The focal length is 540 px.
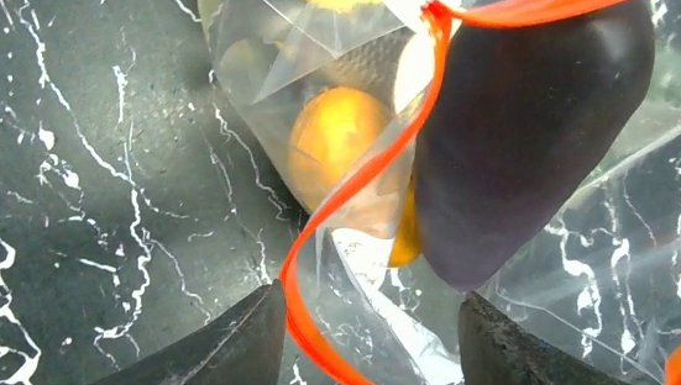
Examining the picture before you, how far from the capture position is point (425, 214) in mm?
175

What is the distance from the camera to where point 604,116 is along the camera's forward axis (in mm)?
112

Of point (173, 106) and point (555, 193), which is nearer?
point (555, 193)

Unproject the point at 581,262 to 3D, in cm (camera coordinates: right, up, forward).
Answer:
(17.8, -5.1, 38.0)

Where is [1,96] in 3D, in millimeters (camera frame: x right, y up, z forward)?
(-157, 44, 262)

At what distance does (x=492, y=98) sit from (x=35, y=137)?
23.1cm

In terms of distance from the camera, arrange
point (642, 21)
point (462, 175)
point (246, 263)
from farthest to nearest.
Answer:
point (246, 263) > point (462, 175) > point (642, 21)

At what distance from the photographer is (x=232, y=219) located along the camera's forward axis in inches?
11.74

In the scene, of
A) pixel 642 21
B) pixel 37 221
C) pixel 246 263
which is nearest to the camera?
pixel 642 21

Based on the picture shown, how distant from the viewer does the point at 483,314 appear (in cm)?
11.7

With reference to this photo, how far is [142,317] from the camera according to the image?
0.935 feet

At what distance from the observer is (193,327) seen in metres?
0.29

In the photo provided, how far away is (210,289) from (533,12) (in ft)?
0.79

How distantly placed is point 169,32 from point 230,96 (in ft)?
0.14

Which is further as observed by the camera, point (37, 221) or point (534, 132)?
point (37, 221)

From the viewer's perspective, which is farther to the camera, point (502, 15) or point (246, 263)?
point (246, 263)

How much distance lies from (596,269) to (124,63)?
340 millimetres

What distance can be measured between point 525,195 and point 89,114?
222 millimetres

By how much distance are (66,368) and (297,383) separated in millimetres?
123

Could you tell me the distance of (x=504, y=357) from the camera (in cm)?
9.2

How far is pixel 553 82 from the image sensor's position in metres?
0.11

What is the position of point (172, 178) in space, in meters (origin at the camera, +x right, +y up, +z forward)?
(-0.087, 0.007, 0.287)

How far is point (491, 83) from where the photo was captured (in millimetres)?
121
